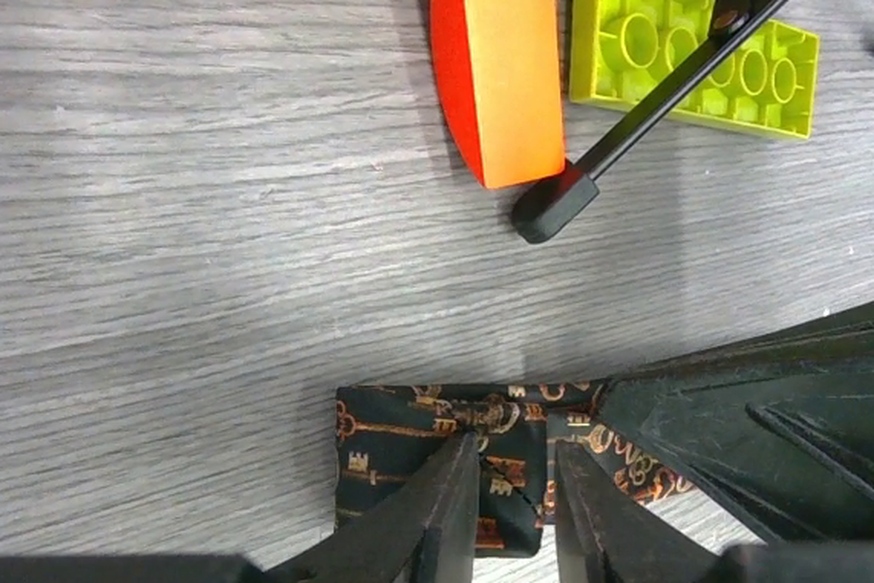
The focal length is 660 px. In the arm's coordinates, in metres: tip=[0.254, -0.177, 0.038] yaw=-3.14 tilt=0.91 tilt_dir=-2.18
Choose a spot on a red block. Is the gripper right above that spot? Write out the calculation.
Red block: at (495, 84)
Spot straight below the gripper: (509, 450)
Offset right in the picture ≈ 0.001 m
Offset up in the picture ≈ 0.079 m
Picture right, in the arm's axes = (cos(yaw), sin(yaw)) = (cos(-3.14), sin(-3.14)) = (-1.000, -0.002)
Picture up, in the arm's axes = (-sin(yaw), cos(yaw)) = (0.002, -1.000)
Move = offset right × picture right + offset up × picture up = 0.001 × (-1.000, -0.002) + 0.079 × (0.002, -1.000) = (-0.001, -0.079) m
Target = tip + move = (0.254, -0.177) + (-0.001, -0.079) = (0.253, -0.256) m
Distance to move = √((-0.001)² + (-0.079)²) = 0.079 m
Lined up (within 0.02 m)? 0.079 ≥ 0.02, so no
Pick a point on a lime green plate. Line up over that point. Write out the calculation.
Lime green plate: at (752, 104)
Spot straight below the gripper: (509, 450)
Offset right in the picture ≈ 0.105 m
Offset up in the picture ≈ 0.090 m
Picture right, in the arm's axes = (cos(yaw), sin(yaw)) = (cos(-3.14), sin(-3.14)) = (-1.000, -0.002)
Picture up, in the arm's axes = (-sin(yaw), cos(yaw)) = (0.002, -1.000)
Move = offset right × picture right + offset up × picture up = 0.105 × (-1.000, -0.002) + 0.090 × (0.002, -1.000) = (-0.105, -0.090) m
Target = tip + move = (0.254, -0.177) + (-0.105, -0.090) = (0.149, -0.267) m
Distance to move = √((-0.105)² + (-0.090)²) = 0.138 m
Lined up to begin with (within 0.02 m)? 0.138 ≥ 0.02, so no
